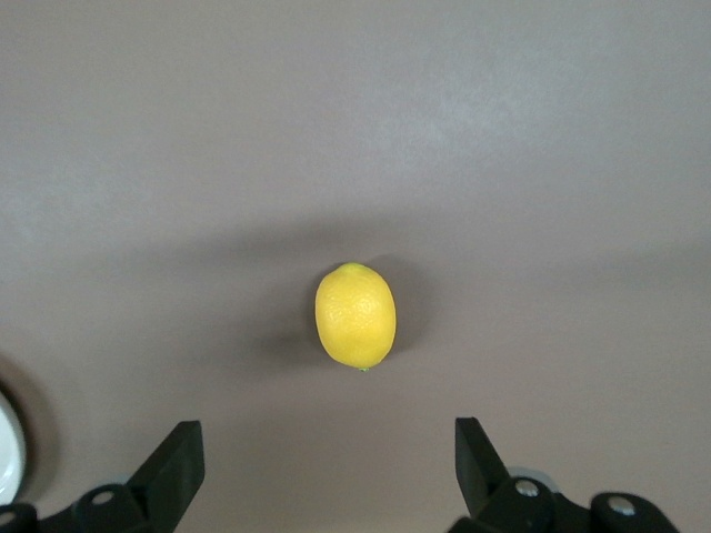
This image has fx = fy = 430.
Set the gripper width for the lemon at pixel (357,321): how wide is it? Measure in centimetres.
Width-wise, the lemon at pixel (357,321) comes in at 6.3 cm.
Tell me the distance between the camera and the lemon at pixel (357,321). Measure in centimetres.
In this image, the depth of the lemon at pixel (357,321) is roughly 33.2 cm.
